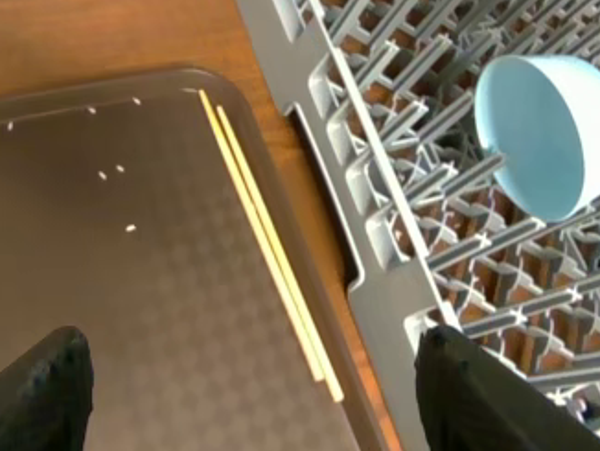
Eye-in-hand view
Say whether the shallow black tray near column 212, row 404 is less than 40 cm from the pincer tips. True or false? true
Tell me whether the cup near column 549, row 109 is left or right of the end effector. right
Distance from the jaw tips to the cup near column 549, row 109 along the approach axis? 28.2 cm
